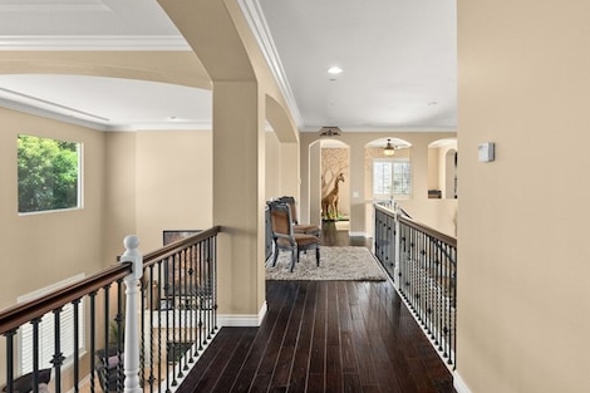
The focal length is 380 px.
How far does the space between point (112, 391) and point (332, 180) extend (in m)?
9.41

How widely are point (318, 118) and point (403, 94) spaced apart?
2.73 meters

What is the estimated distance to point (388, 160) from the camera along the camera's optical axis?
13.8 metres

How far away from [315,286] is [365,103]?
3308 millimetres

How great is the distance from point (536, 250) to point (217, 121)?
2873 millimetres

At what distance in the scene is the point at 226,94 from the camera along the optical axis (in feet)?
11.8

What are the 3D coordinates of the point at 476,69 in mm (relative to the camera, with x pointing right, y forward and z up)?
(1010, 1999, 706)

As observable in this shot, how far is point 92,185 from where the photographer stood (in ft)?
31.2

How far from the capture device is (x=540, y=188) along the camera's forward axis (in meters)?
1.45

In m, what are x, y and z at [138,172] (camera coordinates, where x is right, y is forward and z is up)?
(-3.87, 9.89, 0.62)

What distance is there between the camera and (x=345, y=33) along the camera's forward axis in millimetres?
3349

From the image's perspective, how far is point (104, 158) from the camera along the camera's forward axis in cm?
986

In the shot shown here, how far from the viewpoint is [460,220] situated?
234 cm

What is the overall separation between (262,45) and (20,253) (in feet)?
21.0

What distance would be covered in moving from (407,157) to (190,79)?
11.2 metres

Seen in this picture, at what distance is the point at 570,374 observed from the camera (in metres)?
1.30

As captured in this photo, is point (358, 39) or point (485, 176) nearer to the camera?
point (485, 176)

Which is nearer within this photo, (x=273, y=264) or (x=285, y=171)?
(x=273, y=264)

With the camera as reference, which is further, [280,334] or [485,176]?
[280,334]

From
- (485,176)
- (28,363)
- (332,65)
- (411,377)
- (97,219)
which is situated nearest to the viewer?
(485,176)

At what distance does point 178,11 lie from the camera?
2.42m

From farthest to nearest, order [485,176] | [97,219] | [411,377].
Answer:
[97,219], [411,377], [485,176]

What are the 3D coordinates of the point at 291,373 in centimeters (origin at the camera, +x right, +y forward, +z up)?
(-1, 274, -122)
